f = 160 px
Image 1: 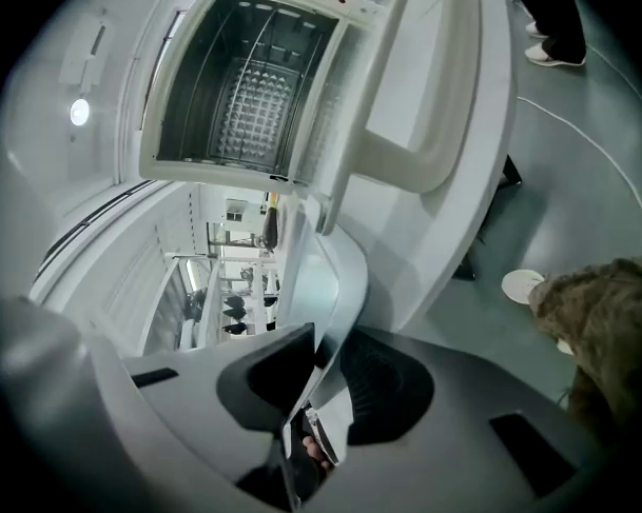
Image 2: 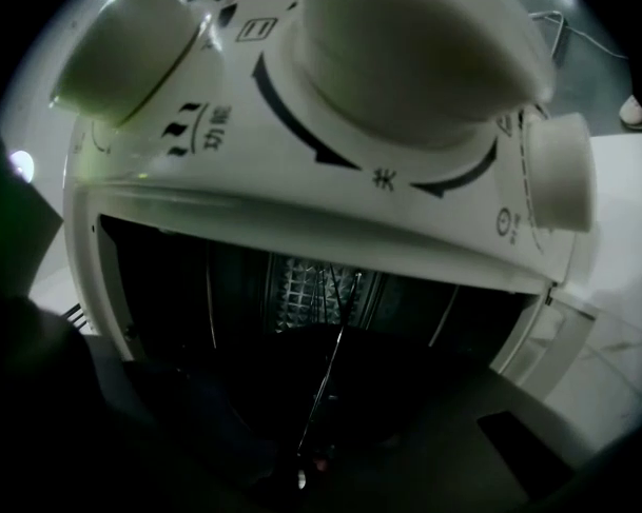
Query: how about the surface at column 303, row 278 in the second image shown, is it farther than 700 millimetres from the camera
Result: no
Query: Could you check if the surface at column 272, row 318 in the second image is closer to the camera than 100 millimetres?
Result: no
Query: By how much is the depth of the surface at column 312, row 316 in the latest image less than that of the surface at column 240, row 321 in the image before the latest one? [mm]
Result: 1359 millimetres
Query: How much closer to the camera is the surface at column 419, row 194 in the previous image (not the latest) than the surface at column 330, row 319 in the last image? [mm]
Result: 251 millimetres
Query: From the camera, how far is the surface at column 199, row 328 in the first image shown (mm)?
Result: 935 millimetres
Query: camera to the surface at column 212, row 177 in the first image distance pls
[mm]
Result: 192 millimetres
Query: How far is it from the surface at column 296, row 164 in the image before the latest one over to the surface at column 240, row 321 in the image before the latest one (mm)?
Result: 1935 millimetres
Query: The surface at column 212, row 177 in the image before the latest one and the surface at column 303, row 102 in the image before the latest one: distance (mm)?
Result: 352 millimetres
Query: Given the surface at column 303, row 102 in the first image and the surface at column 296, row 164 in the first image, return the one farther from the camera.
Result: the surface at column 303, row 102 in the first image
